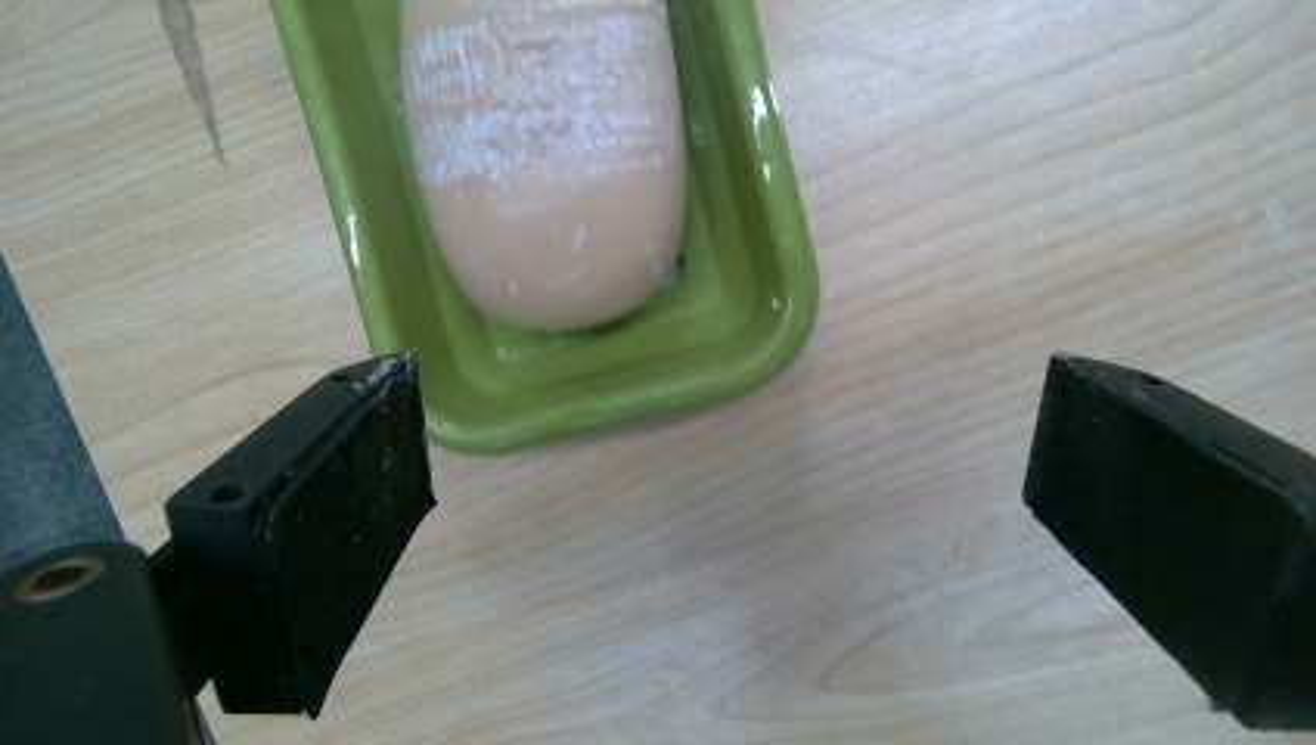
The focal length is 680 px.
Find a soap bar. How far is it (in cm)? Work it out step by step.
Pixel: (541, 94)
Endpoints: (417, 166), (684, 166)
Apparent span = 684 - 417 = 267 px
Real span ~ 5.1 cm
Distance = focal length * real span / apparent span = 680 * 5.1 / 267 = 13.0 cm
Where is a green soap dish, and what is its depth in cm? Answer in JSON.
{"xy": [522, 389], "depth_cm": 15.4}
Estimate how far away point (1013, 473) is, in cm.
16.5
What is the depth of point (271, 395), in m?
0.181
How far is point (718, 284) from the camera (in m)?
0.161
